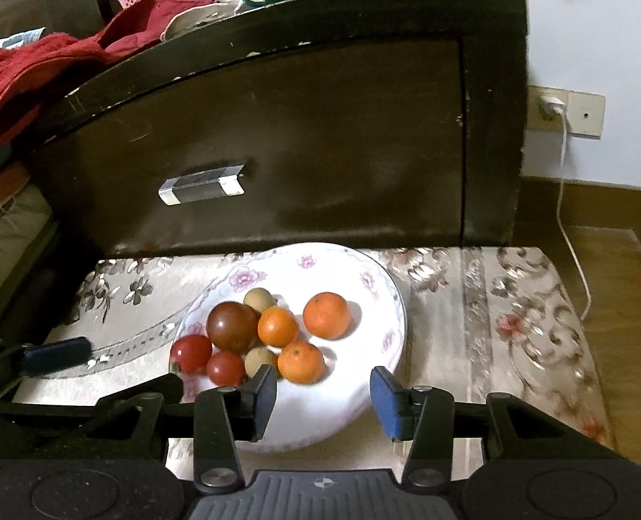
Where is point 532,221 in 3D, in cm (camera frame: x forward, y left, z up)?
(66.9, -46.0, 9.3)

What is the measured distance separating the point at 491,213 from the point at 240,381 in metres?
0.239

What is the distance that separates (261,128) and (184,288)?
18.7 centimetres

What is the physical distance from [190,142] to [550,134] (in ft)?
2.057

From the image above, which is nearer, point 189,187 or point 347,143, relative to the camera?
point 347,143

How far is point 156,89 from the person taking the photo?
248 millimetres

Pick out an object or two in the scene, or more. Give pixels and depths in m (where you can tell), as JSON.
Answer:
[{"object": "large dark red-brown tomato", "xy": [233, 325], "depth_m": 0.248}, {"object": "clear bar handle", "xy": [202, 184]}, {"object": "tan round fruit", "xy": [259, 299], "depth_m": 0.277}, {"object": "flowered white plate", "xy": [386, 296], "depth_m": 0.248}]

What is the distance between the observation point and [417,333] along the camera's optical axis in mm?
253

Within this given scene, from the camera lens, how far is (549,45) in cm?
43.3

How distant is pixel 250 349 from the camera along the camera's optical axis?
9.98 inches

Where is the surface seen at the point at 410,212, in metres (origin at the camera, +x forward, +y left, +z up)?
(0.292, -0.076, 0.041)

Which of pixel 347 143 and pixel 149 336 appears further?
pixel 149 336

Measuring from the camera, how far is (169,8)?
0.367 metres

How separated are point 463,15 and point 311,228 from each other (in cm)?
22.4

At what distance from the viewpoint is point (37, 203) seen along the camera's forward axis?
0.366m

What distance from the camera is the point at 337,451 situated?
0.201 metres

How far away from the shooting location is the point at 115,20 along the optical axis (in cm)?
35.4
